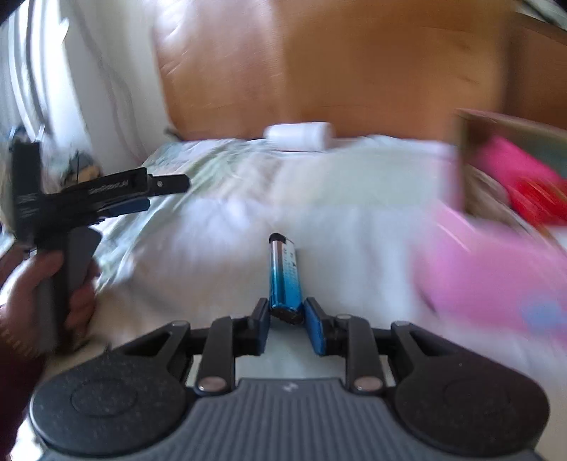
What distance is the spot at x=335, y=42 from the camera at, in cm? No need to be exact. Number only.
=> 33
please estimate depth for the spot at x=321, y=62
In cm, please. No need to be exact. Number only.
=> 36
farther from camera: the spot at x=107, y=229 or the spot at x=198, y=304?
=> spot at x=107, y=229
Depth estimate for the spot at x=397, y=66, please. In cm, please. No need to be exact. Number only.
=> 32
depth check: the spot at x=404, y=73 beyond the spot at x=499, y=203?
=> yes
